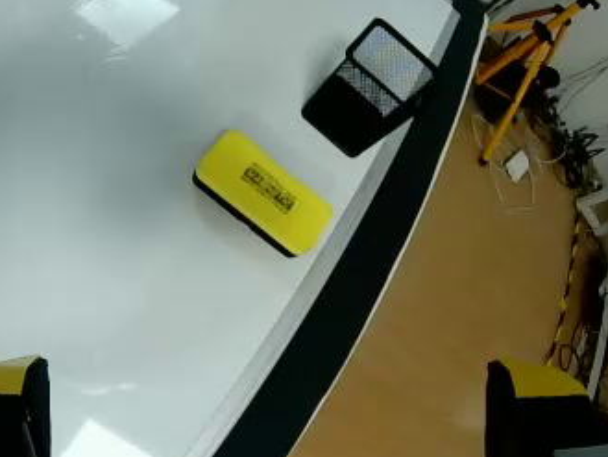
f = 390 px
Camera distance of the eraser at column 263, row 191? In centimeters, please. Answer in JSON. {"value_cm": 30.1}
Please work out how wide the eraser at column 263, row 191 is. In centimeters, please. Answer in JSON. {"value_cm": 5.4}
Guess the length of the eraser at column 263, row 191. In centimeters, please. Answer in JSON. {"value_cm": 11.2}
